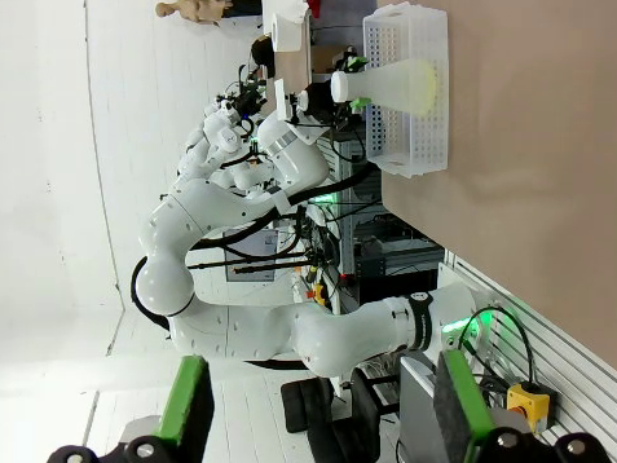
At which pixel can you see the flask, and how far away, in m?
[404,83], 0.740 m

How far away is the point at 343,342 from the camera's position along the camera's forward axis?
0.852 m

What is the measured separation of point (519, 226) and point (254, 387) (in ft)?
12.710

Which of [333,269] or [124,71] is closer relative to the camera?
[333,269]

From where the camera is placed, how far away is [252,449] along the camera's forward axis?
3.451m

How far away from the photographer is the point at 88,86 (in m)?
4.278

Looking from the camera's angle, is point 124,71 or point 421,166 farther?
point 124,71

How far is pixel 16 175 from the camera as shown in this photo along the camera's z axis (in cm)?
444.0

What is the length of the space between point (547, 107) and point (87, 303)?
18.612 ft

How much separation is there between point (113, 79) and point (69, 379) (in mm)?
3120

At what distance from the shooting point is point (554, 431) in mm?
705

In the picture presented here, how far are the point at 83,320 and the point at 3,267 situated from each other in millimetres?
1209

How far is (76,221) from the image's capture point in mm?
4809

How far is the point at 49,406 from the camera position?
12.659 ft

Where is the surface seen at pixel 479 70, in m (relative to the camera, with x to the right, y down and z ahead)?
(0.251, -0.238, 0.630)

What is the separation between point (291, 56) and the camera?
75.54 inches

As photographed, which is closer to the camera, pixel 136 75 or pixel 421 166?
pixel 421 166

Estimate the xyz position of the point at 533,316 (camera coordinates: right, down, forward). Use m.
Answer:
(0.411, 0.153, 0.775)
